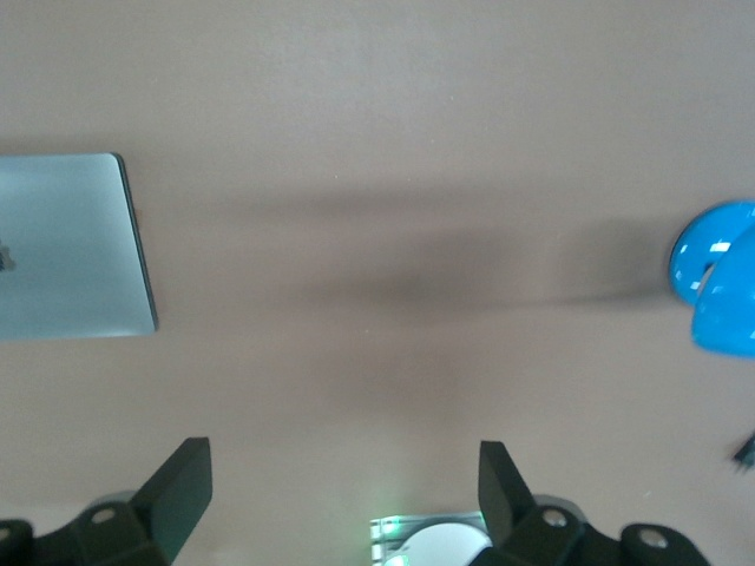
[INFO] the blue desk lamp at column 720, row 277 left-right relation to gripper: Right
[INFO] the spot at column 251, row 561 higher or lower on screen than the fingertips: Lower
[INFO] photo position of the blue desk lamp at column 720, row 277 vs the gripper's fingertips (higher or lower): Higher
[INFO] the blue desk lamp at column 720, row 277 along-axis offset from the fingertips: 0.172 m
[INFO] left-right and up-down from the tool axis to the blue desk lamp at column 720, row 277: 0.262 m to the right, 0.045 m up
